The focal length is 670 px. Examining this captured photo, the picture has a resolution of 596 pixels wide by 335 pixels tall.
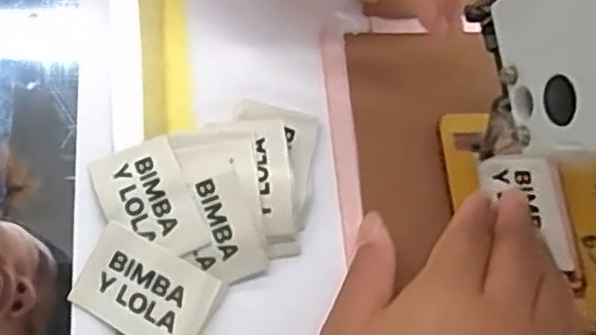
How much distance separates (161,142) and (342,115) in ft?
0.309

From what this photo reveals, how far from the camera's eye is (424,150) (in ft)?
1.161

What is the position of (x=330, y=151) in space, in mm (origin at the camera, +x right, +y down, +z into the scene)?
(14, -9, 343)

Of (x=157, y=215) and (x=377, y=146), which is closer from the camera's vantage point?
(x=157, y=215)

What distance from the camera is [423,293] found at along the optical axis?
0.283 m

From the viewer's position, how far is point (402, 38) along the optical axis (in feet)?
1.220

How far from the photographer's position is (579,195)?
37.1 cm

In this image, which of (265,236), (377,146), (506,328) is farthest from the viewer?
(377,146)

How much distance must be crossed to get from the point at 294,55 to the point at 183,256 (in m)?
0.119

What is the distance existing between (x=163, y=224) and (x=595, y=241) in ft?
0.686

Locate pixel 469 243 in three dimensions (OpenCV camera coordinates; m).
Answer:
(0.069, 0.030, 0.306)

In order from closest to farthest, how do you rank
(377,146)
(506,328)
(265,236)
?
(506,328) < (265,236) < (377,146)

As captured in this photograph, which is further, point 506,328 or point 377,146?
point 377,146

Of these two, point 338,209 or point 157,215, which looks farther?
point 338,209

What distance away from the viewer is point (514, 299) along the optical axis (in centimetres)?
29.2

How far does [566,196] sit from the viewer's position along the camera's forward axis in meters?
0.370

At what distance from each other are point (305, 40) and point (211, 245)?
120 mm

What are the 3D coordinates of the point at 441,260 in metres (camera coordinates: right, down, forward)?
(0.055, 0.036, 0.295)

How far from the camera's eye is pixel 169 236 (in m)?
0.306

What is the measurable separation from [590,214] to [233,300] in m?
0.181

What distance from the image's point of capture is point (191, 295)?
1.002 ft

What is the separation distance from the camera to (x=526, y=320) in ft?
0.948
